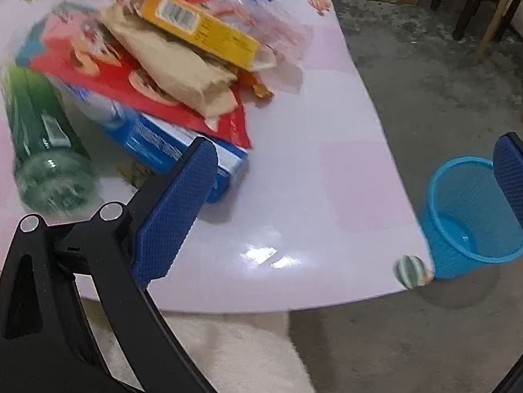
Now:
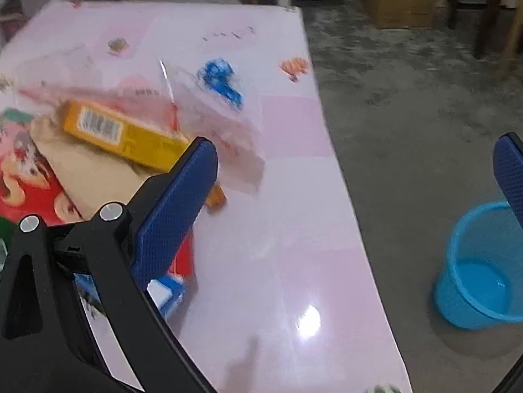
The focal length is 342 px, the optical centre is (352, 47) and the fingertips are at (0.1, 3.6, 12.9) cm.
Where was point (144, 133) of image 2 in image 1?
[217, 25]
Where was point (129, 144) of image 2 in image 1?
[202, 34]
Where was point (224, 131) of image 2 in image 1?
[274, 40]
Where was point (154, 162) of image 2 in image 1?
[223, 52]
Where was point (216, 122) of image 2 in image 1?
[269, 30]
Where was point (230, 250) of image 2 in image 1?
[278, 138]
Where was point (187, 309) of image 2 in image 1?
[241, 184]
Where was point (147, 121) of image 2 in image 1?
[219, 17]
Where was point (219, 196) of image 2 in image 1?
[266, 93]
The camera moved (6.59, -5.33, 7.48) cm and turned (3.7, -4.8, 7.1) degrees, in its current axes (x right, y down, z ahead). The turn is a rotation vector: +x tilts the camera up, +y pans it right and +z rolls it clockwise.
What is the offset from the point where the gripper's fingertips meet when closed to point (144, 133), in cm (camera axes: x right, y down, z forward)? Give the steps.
Same point in image 1: (217, 25)
Lens distortion: too large to triangulate
Depth ≈ 22.5 cm
Right of the camera ≈ -16.3 cm
Down from the camera ≈ 6.7 cm
Offset = (right, down, depth) - fingertips = (-16.3, 6.7, 22.5) - (0.1, 3.6, 12.9) = (-16.4, 3.1, 9.6) cm
Would closing now pinch that exact spot? no
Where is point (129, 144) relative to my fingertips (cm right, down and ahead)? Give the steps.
Same point in image 1: (202, 34)
Lens distortion: too large to triangulate
Depth ≈ 21.6 cm
Right of the camera ≈ -17.4 cm
Down from the camera ≈ 7.6 cm
Offset = (right, down, depth) - fingertips = (-17.4, 7.6, 21.6) - (0.1, 3.6, 12.9) = (-17.5, 4.0, 8.7) cm
Would closing now pinch that exact spot? no
